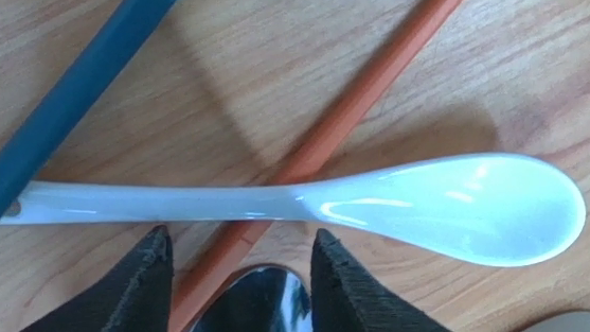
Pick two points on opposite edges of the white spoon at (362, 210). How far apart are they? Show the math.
Physical span ≈ 12.6 cm
Endpoints: (11, 210), (585, 210)
Span in the image = 585 - 11 = 574 px
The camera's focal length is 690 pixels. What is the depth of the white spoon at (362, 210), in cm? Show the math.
Depth = focal length × physical span / span in the image = 690 × 12.6 / 574 = 15.1 cm
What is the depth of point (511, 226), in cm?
15.3
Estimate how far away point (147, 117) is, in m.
0.139
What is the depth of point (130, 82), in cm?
13.5
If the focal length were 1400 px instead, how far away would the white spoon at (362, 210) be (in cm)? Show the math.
Depth = focal length × physical span / span in the image = 1400 × 12.6 / 574 = 30.7 cm
